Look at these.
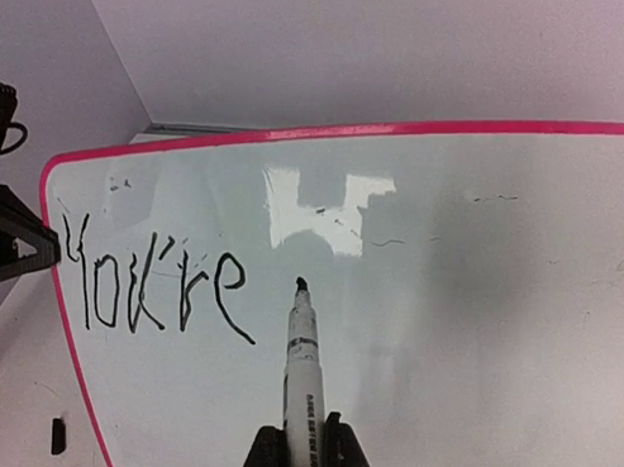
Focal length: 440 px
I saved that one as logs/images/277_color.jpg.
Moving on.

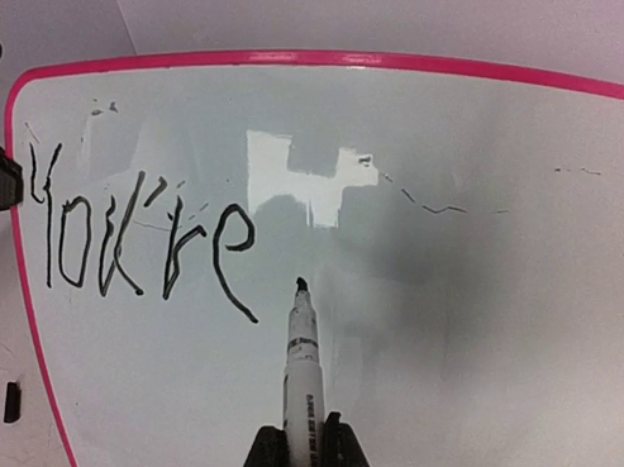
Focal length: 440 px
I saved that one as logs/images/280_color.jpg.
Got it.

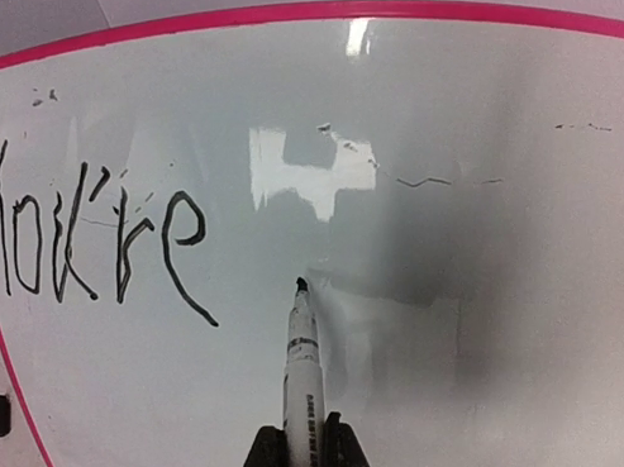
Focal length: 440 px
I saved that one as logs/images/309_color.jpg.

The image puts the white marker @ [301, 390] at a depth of 9.7cm.
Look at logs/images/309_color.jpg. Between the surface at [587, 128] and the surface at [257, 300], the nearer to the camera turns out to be the surface at [587, 128].
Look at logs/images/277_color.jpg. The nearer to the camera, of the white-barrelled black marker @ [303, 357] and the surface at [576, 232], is the white-barrelled black marker @ [303, 357].
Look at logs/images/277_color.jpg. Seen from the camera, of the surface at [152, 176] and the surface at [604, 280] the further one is the surface at [152, 176].
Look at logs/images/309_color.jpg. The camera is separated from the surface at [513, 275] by 13.1cm.
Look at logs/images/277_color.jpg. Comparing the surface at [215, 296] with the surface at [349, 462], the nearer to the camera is the surface at [349, 462].
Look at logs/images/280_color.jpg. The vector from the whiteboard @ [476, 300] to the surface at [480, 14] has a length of 39.2cm.
